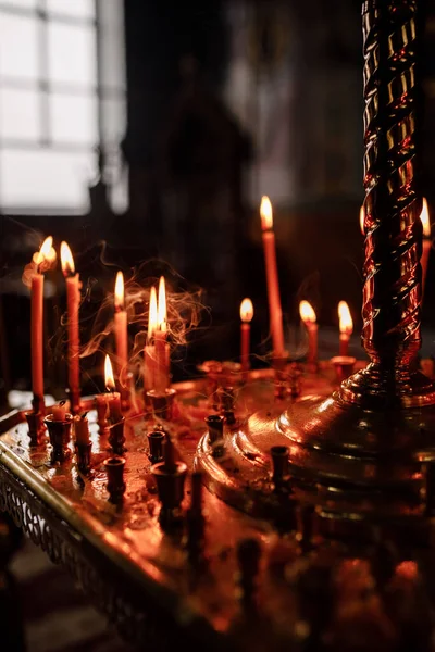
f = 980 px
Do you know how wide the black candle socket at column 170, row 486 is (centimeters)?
1.6cm.

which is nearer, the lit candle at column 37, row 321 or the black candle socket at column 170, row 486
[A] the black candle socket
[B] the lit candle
[A]

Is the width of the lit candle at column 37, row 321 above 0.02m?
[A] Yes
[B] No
[B]

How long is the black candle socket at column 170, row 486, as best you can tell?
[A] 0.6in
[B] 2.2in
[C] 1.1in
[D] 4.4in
[B]

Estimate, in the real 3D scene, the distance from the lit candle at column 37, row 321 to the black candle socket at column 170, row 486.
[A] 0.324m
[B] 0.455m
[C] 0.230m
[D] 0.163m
[C]

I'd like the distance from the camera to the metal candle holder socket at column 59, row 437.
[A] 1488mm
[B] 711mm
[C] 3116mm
[B]

